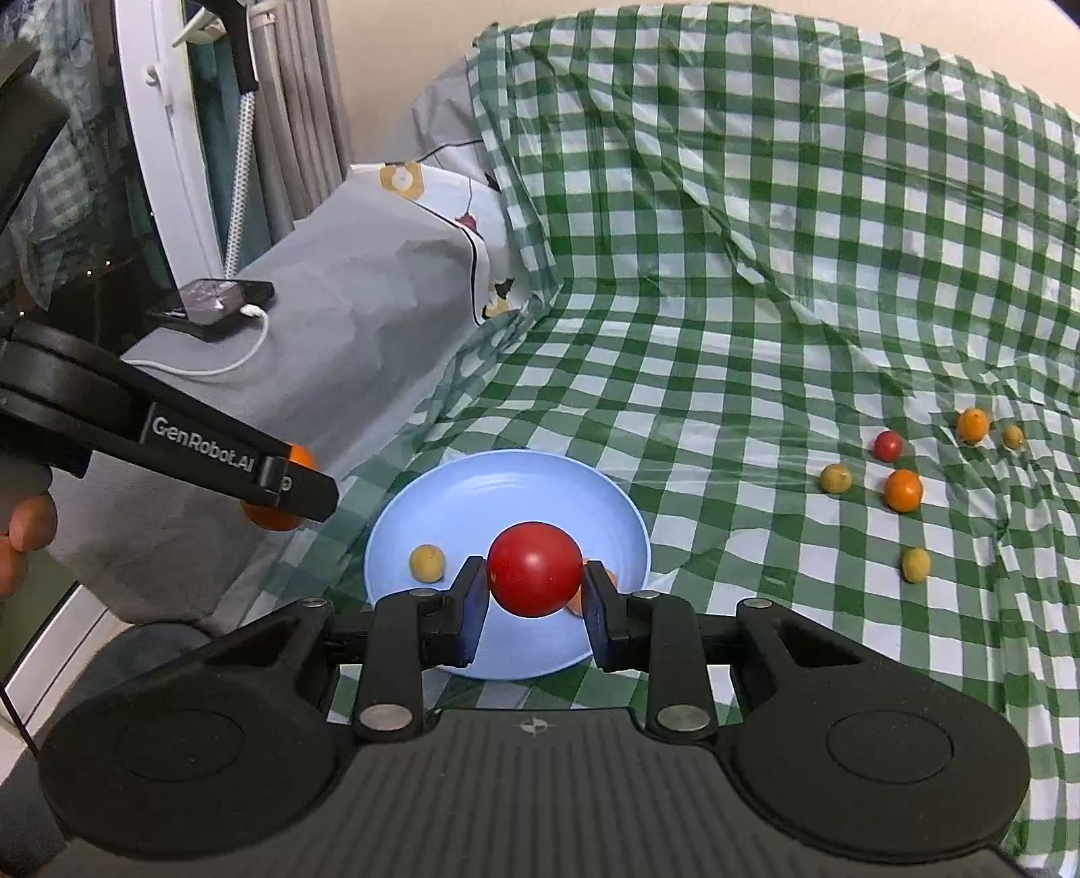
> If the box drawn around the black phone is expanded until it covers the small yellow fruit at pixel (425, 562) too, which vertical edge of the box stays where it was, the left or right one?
left
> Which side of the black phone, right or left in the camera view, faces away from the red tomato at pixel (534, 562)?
left
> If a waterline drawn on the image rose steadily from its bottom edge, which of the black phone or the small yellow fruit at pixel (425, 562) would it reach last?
the black phone
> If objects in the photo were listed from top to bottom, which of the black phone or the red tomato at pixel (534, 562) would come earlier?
the black phone
